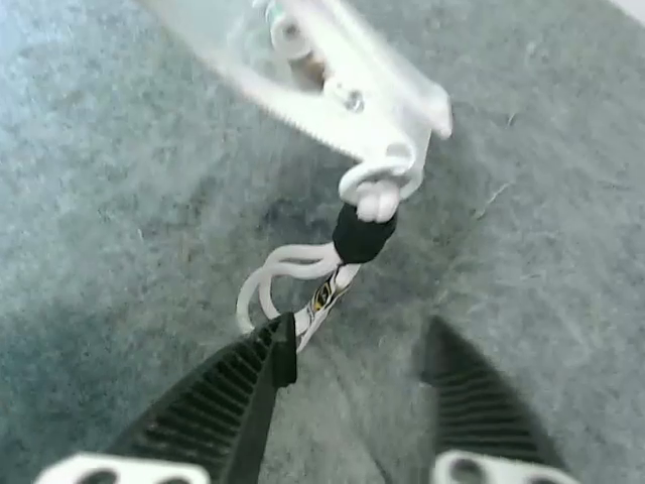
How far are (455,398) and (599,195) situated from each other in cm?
28.9

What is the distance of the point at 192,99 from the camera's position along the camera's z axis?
0.29 metres

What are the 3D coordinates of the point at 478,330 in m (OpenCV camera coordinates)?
(0.080, 0.048, 0.248)

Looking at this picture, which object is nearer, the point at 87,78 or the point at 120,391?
the point at 120,391

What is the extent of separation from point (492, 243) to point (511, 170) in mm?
68

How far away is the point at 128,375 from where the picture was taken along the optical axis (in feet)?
0.72

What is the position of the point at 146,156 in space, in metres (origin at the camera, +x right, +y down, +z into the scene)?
(-0.109, -0.051, 0.268)

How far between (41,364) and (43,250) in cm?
6.0

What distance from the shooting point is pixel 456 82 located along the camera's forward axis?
1.153 ft

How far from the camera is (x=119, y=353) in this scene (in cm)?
22.4

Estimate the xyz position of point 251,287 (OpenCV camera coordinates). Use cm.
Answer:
(-4.2, 2.4, 23.9)

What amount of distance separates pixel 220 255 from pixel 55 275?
0.275 feet

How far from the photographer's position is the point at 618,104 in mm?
370

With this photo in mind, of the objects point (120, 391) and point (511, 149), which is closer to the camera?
point (120, 391)

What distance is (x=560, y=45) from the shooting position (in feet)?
1.27

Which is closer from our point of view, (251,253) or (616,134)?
(251,253)

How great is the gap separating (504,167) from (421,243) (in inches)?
4.17

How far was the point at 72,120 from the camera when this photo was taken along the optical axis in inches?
10.90

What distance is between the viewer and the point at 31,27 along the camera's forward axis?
31.4 cm

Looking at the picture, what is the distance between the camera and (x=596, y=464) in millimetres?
222

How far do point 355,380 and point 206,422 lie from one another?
14.8 centimetres
